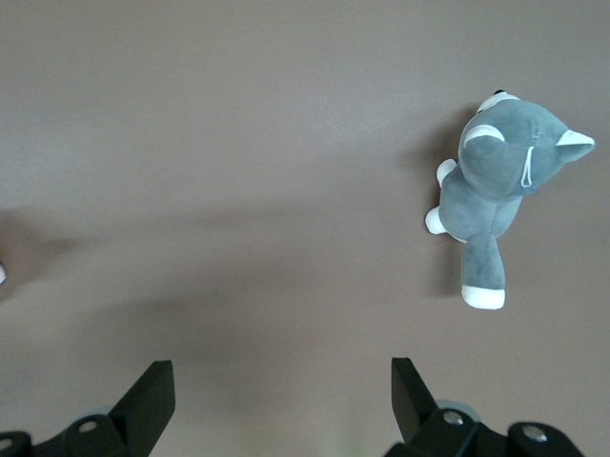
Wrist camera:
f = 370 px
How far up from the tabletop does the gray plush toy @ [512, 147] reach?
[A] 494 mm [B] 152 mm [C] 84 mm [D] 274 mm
B
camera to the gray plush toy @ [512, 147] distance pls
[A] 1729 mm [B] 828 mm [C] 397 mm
C
